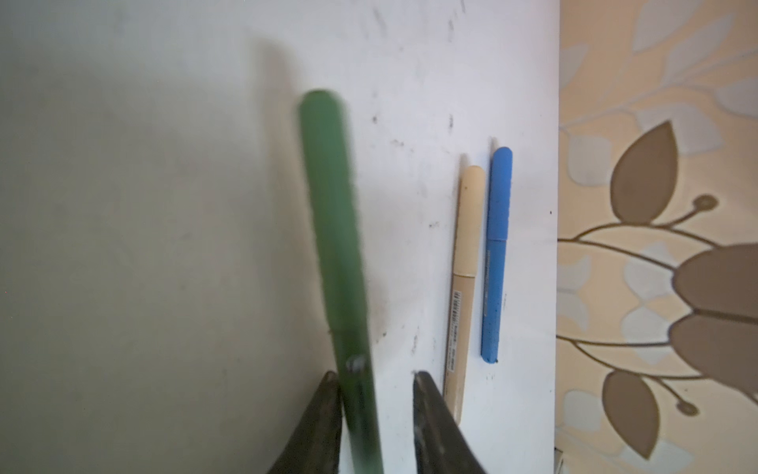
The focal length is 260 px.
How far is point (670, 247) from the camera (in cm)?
30.4
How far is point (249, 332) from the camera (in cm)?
7.5
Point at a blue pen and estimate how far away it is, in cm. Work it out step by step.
Location: (501, 170)
Endpoints: (489, 362), (502, 147)
Size in pixels = √((502 − 489)² + (362 − 147)²) = 215 px
Actual size ≈ 13.4 cm
Depth = focal length × actual size / size in pixels = 260 × 13.4 / 215 = 16.2 cm
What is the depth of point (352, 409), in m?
0.079
